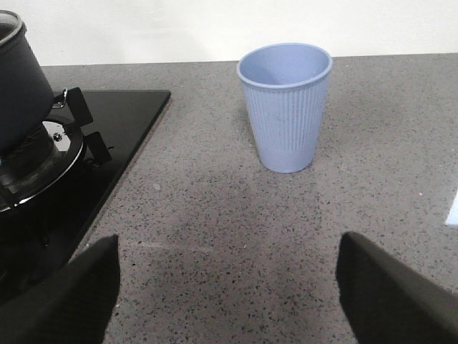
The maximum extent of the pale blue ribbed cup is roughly 119 millimetres.
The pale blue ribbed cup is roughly 67 millimetres across.
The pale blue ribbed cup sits 344 millimetres from the camera.
